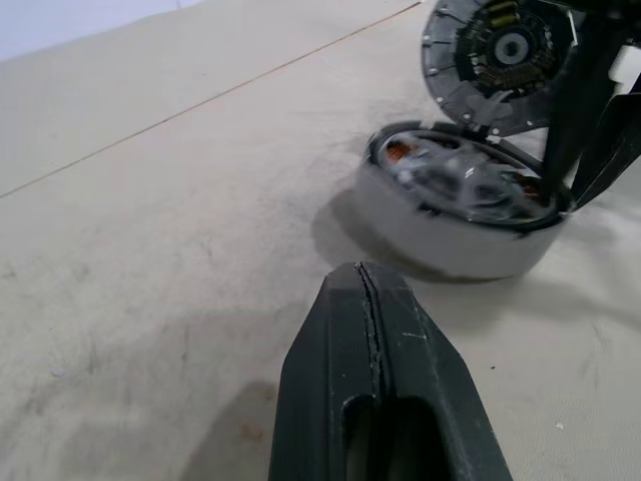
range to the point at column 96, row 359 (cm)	13.6
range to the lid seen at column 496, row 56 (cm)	16.1
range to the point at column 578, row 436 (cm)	12.6
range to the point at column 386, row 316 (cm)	7.0
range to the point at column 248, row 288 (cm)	16.2
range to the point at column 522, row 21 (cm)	15.1
